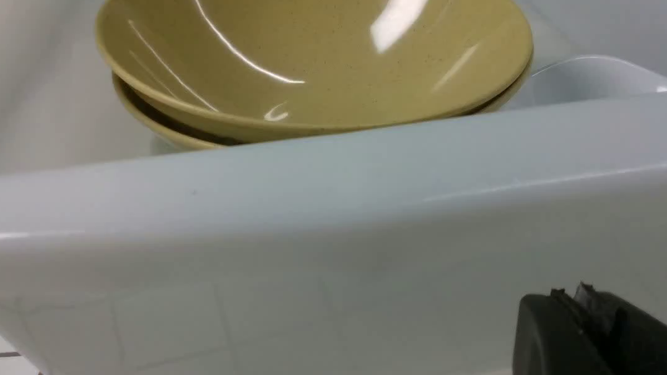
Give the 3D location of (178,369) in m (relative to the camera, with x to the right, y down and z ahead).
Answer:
(-0.051, 0.059, 0.185)

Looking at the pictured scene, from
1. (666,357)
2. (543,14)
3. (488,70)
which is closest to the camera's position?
(666,357)

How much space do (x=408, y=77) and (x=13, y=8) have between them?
8.29 inches

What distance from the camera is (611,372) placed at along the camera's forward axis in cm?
8.8

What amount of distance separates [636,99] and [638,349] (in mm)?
84

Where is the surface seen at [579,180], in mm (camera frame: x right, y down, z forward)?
(59, -2, 131)

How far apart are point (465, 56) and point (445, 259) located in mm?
210

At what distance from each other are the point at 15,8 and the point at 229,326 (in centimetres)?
16.9

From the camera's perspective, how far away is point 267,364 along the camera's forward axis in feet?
0.62

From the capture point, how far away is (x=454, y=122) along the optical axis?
0.15 m

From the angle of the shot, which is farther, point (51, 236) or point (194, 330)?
point (194, 330)

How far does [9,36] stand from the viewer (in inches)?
8.99

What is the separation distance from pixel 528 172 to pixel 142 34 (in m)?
0.24

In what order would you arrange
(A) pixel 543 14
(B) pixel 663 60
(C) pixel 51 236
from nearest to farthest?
(C) pixel 51 236 < (B) pixel 663 60 < (A) pixel 543 14

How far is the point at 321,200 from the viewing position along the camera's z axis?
0.13m

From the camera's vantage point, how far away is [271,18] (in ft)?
1.24

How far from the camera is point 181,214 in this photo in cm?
12.5

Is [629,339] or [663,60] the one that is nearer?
[629,339]

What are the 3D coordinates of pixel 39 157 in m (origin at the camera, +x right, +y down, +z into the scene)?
(-0.119, -0.012, 0.233)

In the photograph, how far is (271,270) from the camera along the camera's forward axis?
0.13 metres

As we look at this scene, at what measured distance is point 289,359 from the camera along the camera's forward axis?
189mm

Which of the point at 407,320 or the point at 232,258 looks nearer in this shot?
the point at 232,258
